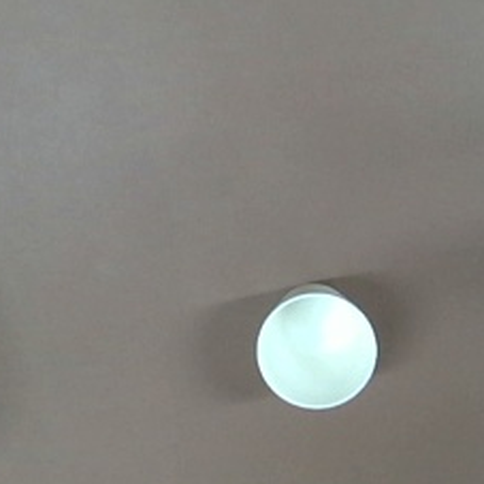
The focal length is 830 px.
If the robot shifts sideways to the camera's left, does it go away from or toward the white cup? away from
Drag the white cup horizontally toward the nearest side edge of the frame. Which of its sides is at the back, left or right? left
